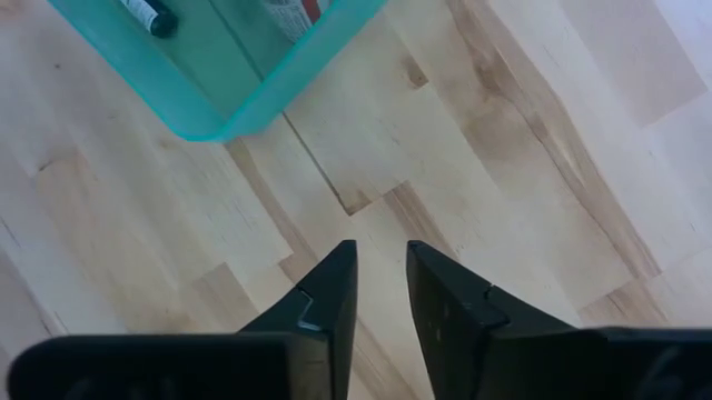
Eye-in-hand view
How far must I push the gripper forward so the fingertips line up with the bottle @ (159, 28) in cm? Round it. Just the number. 15
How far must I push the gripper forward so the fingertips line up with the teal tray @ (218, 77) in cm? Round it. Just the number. 15
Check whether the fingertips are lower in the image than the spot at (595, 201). yes
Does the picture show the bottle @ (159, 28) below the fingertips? no
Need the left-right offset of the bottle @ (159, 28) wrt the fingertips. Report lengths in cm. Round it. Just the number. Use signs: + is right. -13
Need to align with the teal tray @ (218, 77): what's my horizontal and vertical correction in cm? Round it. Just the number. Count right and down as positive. [-10, -5]
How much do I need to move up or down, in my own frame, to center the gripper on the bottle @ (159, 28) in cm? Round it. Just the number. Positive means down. -8
